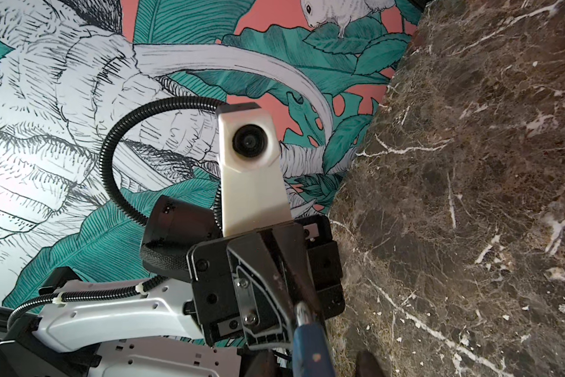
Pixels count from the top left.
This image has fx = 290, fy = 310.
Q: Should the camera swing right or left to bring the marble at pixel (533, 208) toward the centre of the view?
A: right
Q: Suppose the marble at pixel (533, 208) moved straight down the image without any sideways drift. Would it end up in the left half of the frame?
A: no
